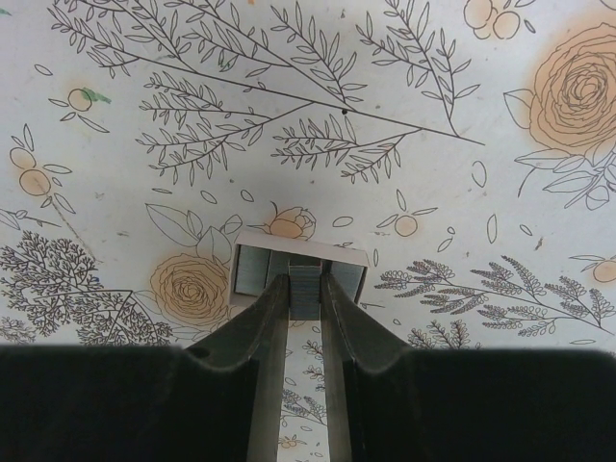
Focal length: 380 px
The lateral correction needed for the small cardboard staple box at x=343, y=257 is to the right.
The distance between the lens and the small cardboard staple box is 0.153 m.
